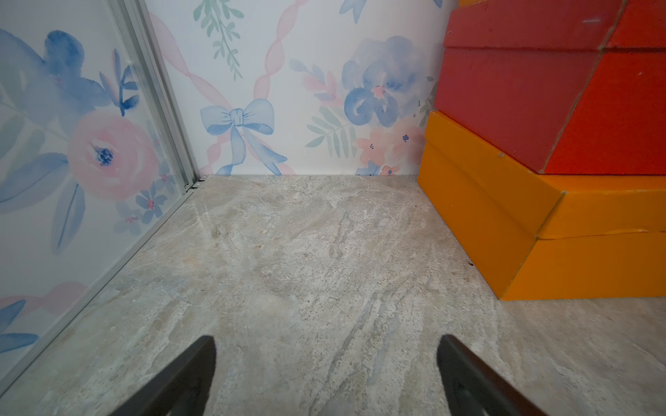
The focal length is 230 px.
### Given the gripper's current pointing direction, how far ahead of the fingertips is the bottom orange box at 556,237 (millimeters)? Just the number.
94

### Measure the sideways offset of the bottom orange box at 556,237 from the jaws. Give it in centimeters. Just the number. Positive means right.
18.1

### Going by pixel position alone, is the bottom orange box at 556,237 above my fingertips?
yes

